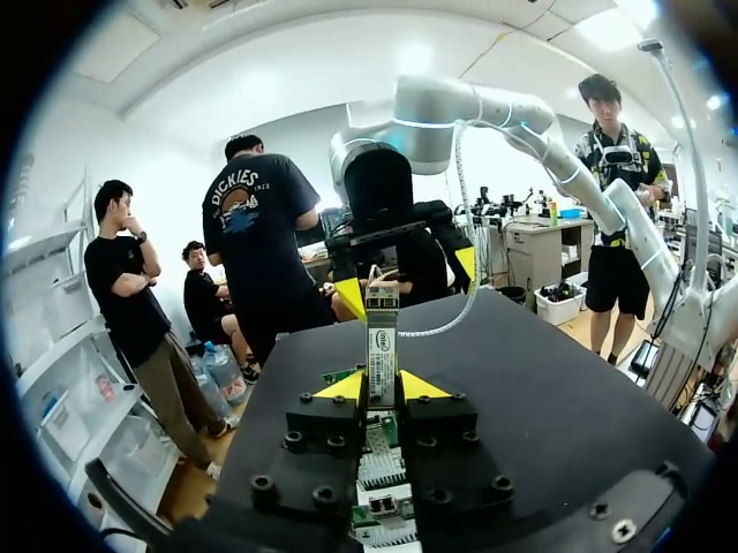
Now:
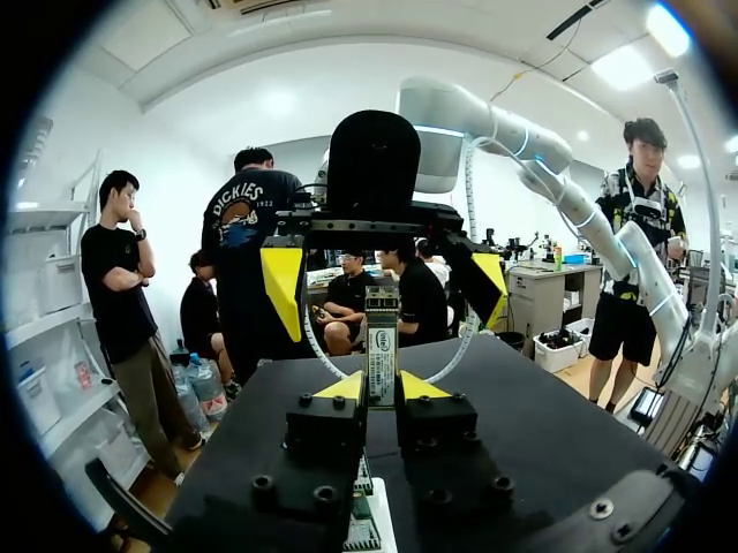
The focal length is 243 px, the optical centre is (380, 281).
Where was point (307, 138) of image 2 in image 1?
[291, 116]
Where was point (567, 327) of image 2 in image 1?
[567, 281]
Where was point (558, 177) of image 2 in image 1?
[542, 137]
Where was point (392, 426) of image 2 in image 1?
hidden
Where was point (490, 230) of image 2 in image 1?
[484, 188]
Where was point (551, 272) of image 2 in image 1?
[547, 227]
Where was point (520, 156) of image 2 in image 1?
[505, 126]
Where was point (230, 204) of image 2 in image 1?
[227, 192]
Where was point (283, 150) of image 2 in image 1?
[269, 130]
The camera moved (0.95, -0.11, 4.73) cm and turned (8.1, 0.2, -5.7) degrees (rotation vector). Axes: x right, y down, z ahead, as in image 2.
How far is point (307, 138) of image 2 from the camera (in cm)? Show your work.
Match in image 1: (291, 116)
Lens distortion: too large to triangulate
Depth by eye: about 261.6 cm
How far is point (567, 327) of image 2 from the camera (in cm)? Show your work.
Match in image 1: (567, 281)
Lens distortion: too large to triangulate
Depth by eye: about 162.7 cm
